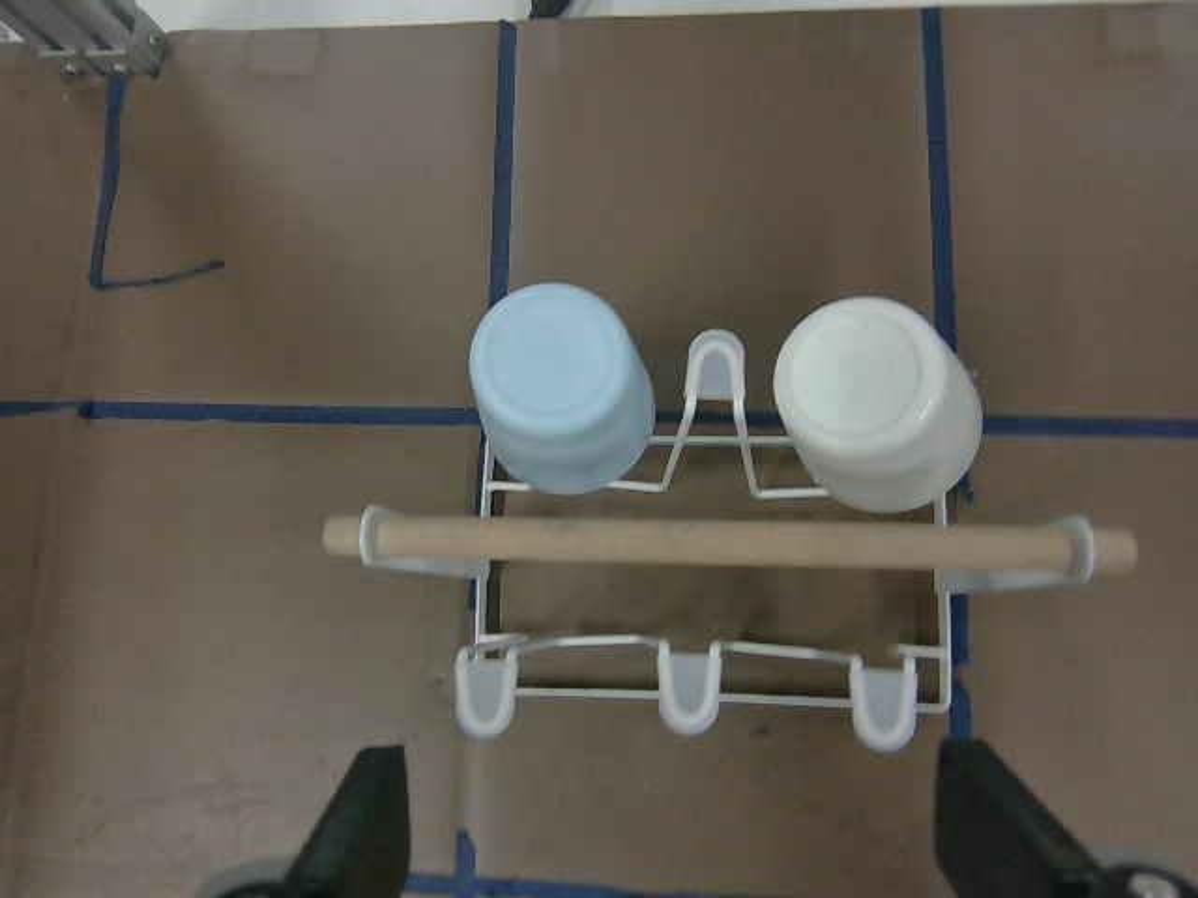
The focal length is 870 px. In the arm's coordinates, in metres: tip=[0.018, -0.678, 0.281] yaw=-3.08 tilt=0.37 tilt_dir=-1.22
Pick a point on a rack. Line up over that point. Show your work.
Rack: at (712, 696)
Spot straight below the gripper: (685, 722)
Gap right in the image ~ 0.008 m
Gap up in the image ~ 0.007 m
Image right, in the arm's axes = (cos(yaw), sin(yaw)) = (cos(-3.08), sin(-3.08)) = (-0.998, -0.062)
Image up, in the arm's axes = (-sin(yaw), cos(yaw)) = (0.062, -0.998)
Move = gap right * image right + gap up * image up = 0.008 * (-0.998, -0.062) + 0.007 * (0.062, -0.998) = (-0.008, -0.007) m
Goal = tip + move = (0.018, -0.678) + (-0.008, -0.007) = (0.010, -0.685) m
Length of the move = sqrt((-0.008)**2 + (-0.007)**2) = 0.011 m
Lined up before moving (within 0.02 m)? 0.011 < 0.02, so yes
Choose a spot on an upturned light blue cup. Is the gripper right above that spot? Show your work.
Upturned light blue cup: at (556, 384)
Spot straight below the gripper: (685, 722)
Gap right in the image ~ -0.040 m
Gap up in the image ~ 0.114 m
Image right, in the arm's axes = (cos(yaw), sin(yaw)) = (cos(-3.08), sin(-3.08)) = (-0.998, -0.062)
Image up, in the arm's axes = (-sin(yaw), cos(yaw)) = (0.062, -0.998)
Move = gap right * image right + gap up * image up = -0.040 * (-0.998, -0.062) + 0.114 * (0.062, -0.998) = (0.047, -0.111) m
Goal = tip + move = (0.018, -0.678) + (0.047, -0.111) = (0.065, -0.789) m
Length of the move = sqrt(0.047**2 + (-0.111)**2) = 0.121 m
Lined up (within 0.02 m)? 0.121 >= 0.02, so no
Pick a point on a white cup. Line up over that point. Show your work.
White cup: at (876, 405)
Spot straight below the gripper: (685, 722)
Gap right in the image ~ 0.068 m
Gap up in the image ~ 0.102 m
Image right, in the arm's axes = (cos(yaw), sin(yaw)) = (cos(-3.08), sin(-3.08)) = (-0.998, -0.062)
Image up, in the arm's axes = (-sin(yaw), cos(yaw)) = (0.062, -0.998)
Move = gap right * image right + gap up * image up = 0.068 * (-0.998, -0.062) + 0.102 * (0.062, -0.998) = (-0.062, -0.106) m
Goal = tip + move = (0.018, -0.678) + (-0.062, -0.106) = (-0.044, -0.784) m
Length of the move = sqrt((-0.062)**2 + (-0.106)**2) = 0.123 m
Lined up before moving (within 0.02 m)? 0.123 >= 0.02, so no
